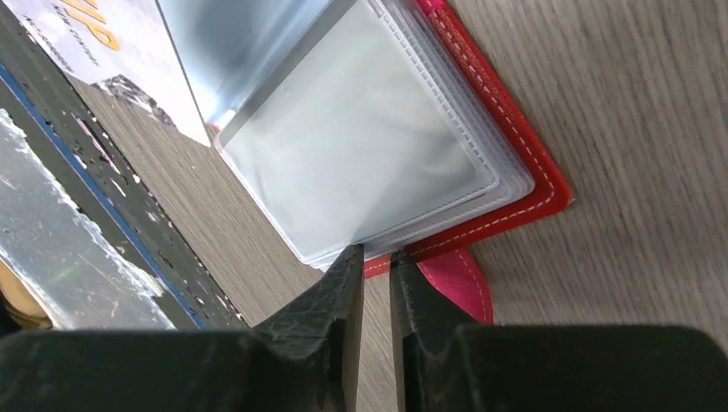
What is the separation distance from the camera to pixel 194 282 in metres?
0.286

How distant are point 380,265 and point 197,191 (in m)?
0.111

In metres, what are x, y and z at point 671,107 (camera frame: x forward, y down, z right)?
(0.085, -0.020, 0.063)

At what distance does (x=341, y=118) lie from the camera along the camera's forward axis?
11.9cm

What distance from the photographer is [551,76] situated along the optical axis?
0.311 ft

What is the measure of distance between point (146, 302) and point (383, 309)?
0.830ft

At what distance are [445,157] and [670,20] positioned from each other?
52mm

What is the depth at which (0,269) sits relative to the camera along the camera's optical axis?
804 mm

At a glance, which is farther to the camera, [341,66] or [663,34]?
[341,66]

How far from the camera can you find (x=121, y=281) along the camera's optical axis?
1.186 ft

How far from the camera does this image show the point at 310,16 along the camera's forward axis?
0.110m

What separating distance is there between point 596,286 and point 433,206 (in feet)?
0.169

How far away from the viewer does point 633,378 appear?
3.1 cm

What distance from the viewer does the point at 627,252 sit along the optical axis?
0.353 ft

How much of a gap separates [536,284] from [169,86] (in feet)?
0.386

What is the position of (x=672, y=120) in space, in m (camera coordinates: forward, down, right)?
(0.086, -0.018, 0.064)

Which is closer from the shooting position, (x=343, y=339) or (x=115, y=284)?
(x=343, y=339)

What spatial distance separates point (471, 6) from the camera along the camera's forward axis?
96mm

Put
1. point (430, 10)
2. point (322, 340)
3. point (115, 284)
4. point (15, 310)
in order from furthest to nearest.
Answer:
point (15, 310)
point (115, 284)
point (430, 10)
point (322, 340)

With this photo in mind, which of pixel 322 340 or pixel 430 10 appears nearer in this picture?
pixel 322 340

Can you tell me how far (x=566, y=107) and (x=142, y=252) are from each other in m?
0.287

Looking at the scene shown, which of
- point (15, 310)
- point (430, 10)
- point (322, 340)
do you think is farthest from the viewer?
point (15, 310)

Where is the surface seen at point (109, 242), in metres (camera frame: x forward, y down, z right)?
(0.320, 0.026, -0.182)
